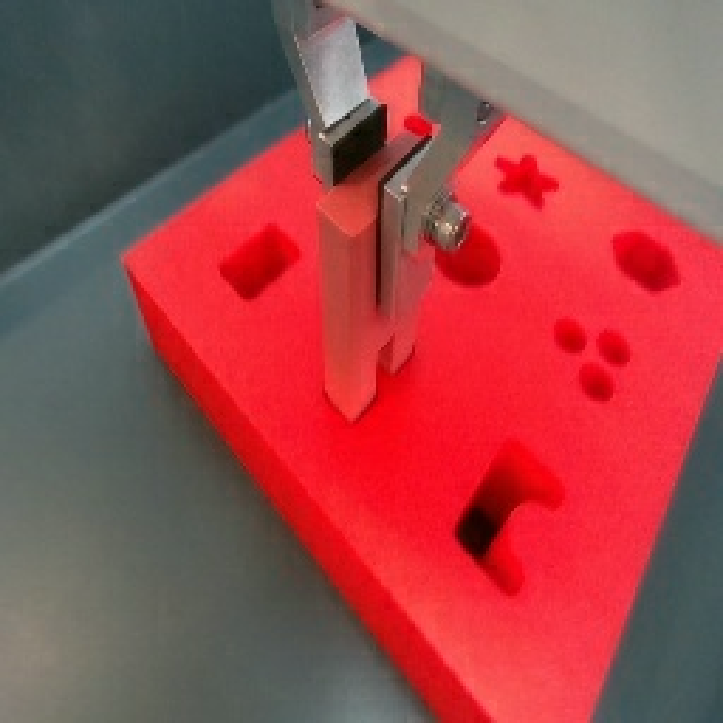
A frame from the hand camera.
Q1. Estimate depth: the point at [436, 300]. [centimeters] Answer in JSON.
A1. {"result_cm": 20.6}

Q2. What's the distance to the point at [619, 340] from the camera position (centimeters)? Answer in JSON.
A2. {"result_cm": 20.3}

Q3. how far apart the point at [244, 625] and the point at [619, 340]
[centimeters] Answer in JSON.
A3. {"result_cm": 19.3}

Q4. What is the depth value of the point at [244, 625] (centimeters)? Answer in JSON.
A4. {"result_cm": 18.4}

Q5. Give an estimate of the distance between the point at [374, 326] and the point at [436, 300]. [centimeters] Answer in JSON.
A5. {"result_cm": 6.2}

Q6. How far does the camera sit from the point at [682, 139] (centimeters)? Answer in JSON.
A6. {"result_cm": 5.9}

